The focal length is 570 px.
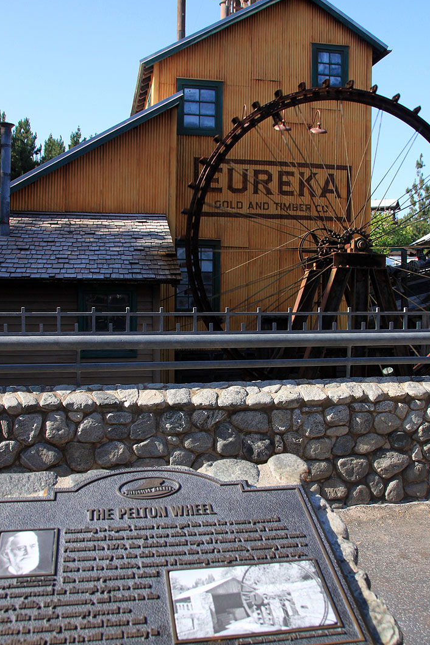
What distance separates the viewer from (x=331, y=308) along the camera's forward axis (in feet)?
29.8

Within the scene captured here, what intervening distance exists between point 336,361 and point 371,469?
0.90m

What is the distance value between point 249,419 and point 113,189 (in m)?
7.57

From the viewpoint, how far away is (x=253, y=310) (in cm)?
1212

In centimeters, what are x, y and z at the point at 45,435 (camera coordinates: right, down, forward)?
(-116, 77, 391)

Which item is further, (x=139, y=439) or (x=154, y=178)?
(x=154, y=178)

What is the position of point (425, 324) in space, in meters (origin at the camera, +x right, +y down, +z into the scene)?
(2.37, 0.02, 6.44)

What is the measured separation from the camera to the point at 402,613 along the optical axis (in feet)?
10.7

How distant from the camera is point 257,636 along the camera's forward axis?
86.4 inches

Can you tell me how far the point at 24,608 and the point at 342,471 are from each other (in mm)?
2818

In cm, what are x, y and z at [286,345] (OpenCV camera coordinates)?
(53, 18, 426)

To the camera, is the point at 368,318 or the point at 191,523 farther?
the point at 368,318

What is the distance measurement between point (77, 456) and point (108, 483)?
46.2 inches

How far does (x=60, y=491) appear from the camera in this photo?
2.79 meters

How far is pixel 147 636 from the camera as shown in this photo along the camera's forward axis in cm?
218

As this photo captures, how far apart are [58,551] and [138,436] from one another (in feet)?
5.17

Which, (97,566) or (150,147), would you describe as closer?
(97,566)

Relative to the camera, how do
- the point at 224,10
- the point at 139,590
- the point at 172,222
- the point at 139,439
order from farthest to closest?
the point at 224,10
the point at 172,222
the point at 139,439
the point at 139,590

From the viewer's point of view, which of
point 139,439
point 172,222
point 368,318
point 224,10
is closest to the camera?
point 139,439

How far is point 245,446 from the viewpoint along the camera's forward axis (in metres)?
4.22

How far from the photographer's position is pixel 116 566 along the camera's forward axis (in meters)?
2.43

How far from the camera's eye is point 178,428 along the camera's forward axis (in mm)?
4092

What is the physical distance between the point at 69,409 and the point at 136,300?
5.68m
